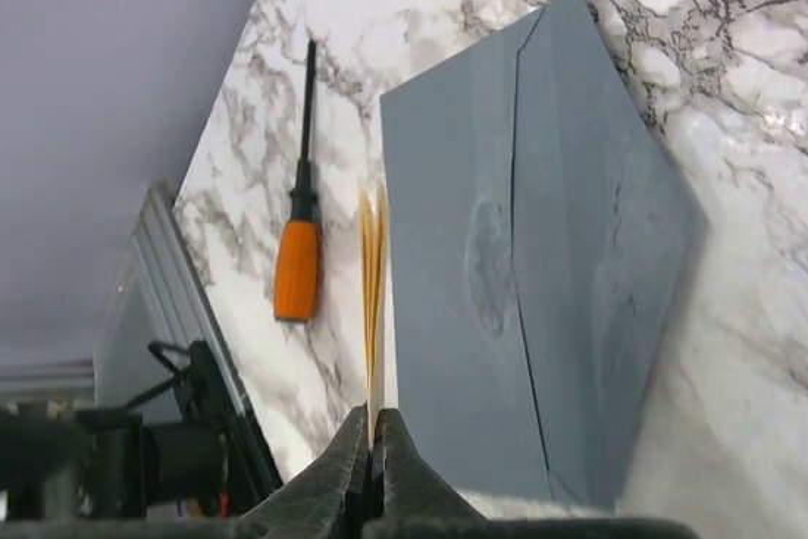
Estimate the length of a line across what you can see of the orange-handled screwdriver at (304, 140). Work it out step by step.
True span ≈ 18.5 cm
Endpoints: (294, 320), (311, 41)
Span in the image = √((311 − 294)² + (320 − 41)²) = 280 px
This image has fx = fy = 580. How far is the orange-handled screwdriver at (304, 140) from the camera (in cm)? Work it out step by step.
Distance from the camera = focal length × true span / span in the image = 580 × 18.5 / 280 = 38.3 cm
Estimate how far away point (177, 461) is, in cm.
41.8
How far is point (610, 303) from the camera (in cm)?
23.3
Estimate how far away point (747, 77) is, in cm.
19.7
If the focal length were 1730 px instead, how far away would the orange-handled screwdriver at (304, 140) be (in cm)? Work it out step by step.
Distance from the camera = focal length × true span / span in the image = 1730 × 18.5 / 280 = 114.3 cm
